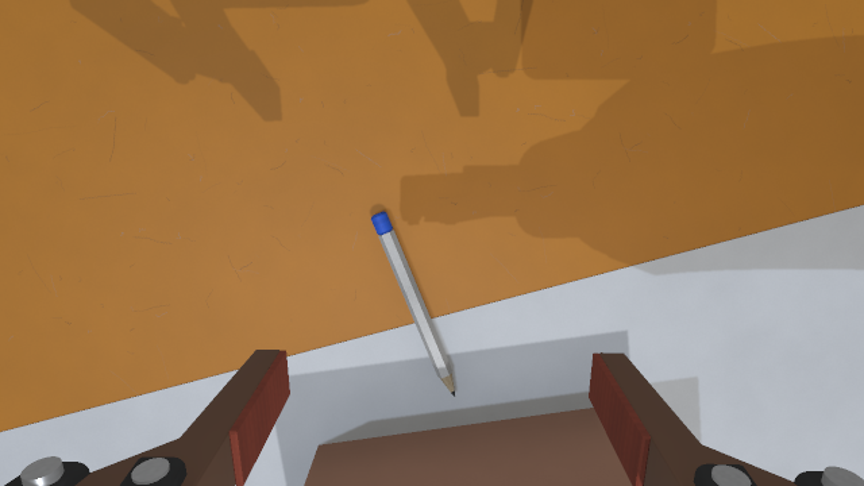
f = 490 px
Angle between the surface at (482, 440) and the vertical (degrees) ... 0 degrees
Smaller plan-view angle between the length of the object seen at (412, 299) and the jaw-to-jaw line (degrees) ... 68 degrees
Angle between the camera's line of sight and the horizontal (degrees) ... 81 degrees
